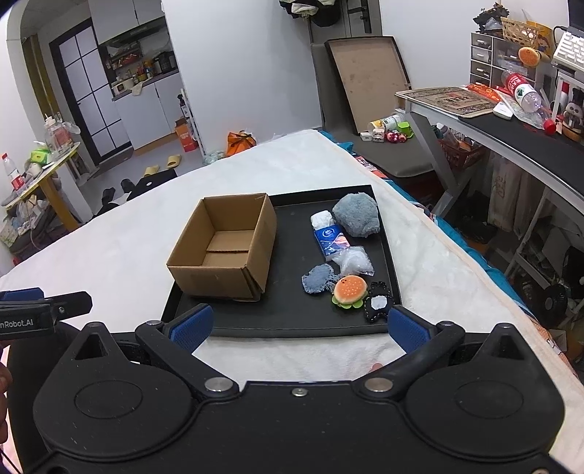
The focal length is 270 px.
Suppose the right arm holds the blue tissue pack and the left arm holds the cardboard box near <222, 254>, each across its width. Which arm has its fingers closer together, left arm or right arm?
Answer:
Right arm.
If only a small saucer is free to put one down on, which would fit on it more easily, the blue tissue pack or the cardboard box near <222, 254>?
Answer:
The blue tissue pack.
